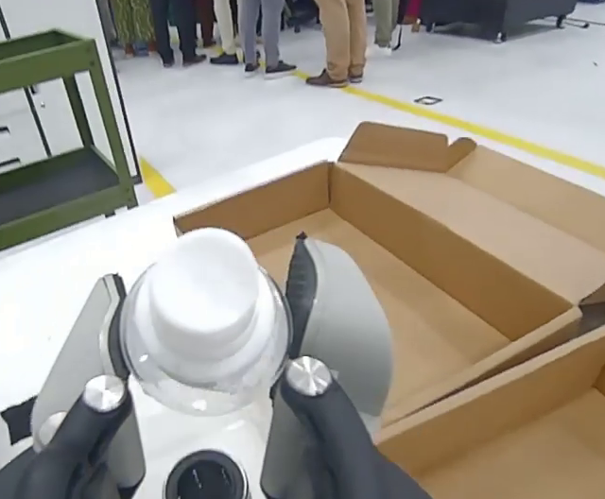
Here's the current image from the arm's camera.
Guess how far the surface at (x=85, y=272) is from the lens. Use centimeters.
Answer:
54.0 cm
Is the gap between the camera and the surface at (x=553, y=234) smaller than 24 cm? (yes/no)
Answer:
No
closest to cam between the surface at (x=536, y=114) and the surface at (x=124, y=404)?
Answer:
The surface at (x=124, y=404)
